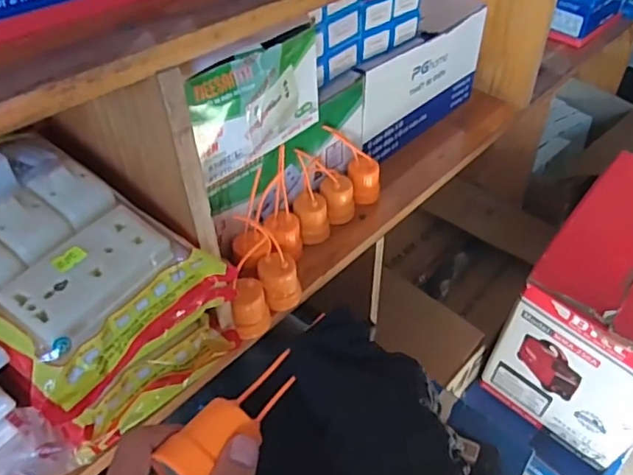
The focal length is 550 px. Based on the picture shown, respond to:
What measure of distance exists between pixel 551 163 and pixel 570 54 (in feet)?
0.992

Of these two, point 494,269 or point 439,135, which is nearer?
point 439,135

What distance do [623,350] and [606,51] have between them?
3.149 ft

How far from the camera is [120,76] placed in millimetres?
324

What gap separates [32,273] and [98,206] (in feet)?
0.234

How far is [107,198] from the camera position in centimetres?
43.9

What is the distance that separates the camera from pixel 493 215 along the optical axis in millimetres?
1042

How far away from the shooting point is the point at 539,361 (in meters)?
0.757

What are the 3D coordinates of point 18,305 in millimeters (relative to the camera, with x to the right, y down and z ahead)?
(-186, 43, 372)

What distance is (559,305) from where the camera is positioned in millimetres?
676

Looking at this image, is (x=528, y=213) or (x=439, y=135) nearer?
(x=439, y=135)

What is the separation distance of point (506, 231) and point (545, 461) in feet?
1.327

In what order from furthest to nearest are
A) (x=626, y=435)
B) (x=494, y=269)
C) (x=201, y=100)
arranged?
1. (x=494, y=269)
2. (x=626, y=435)
3. (x=201, y=100)

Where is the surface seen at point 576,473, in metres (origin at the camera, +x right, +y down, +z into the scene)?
(0.401, 0.365, 0.805)

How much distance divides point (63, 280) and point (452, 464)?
0.275m

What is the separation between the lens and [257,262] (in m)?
0.559

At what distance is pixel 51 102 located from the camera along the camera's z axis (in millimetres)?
307

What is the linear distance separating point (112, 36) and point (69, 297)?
0.552 feet

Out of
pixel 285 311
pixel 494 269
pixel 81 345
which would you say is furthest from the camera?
pixel 494 269

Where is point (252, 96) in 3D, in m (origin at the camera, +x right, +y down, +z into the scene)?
(-0.049, -0.112, 0.451)

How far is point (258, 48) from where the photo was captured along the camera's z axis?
17.27 inches

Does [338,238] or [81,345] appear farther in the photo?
[338,238]

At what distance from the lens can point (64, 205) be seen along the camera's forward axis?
0.424 metres
